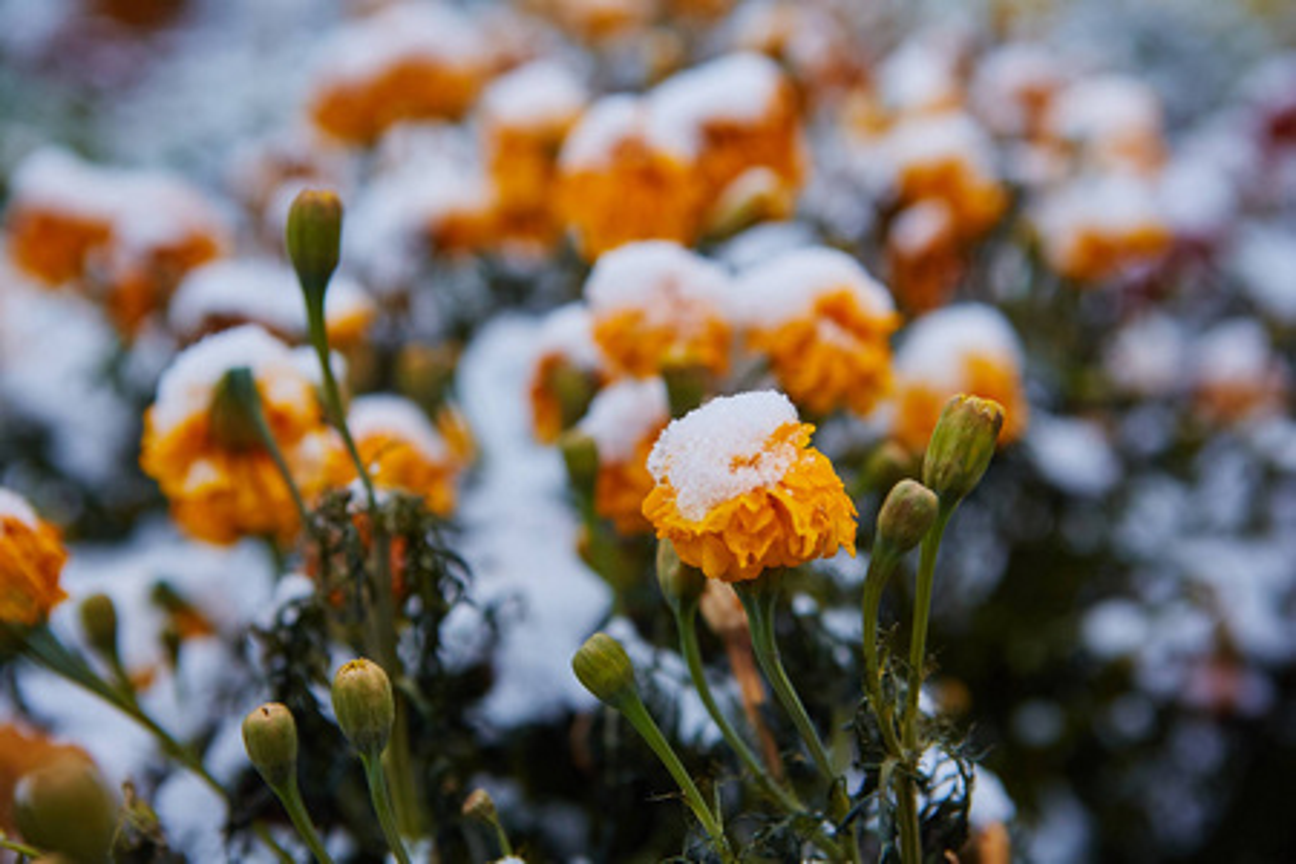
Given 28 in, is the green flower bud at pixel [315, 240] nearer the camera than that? yes
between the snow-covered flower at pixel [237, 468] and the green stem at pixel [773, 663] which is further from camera snow-covered flower
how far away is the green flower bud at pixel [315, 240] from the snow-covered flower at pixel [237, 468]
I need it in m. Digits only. 0.069
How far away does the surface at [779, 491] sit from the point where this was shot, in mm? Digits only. 311
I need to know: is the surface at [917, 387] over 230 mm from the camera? yes
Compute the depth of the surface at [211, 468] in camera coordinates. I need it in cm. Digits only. 41.1
